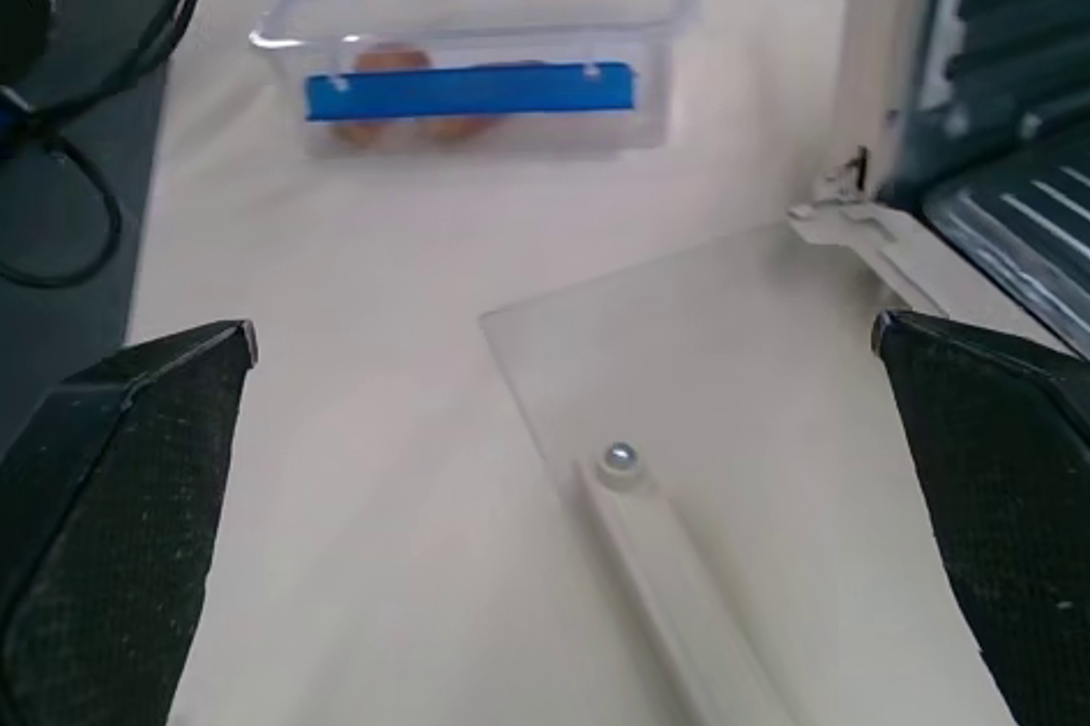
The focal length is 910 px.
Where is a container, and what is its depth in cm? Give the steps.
Location: (521, 33)
Edge pixels: (269, 54), (678, 28)
Apparent size = sqrt((678 - 269)^2 + (54 - 28)^2) = 410 px
True size ≈ 18.1 cm
Depth = focal length * true size / apparent size = 910 * 18.1 / 410 = 40.2 cm
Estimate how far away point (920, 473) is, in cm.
9.4
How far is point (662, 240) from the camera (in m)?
0.374
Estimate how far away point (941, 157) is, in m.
0.325
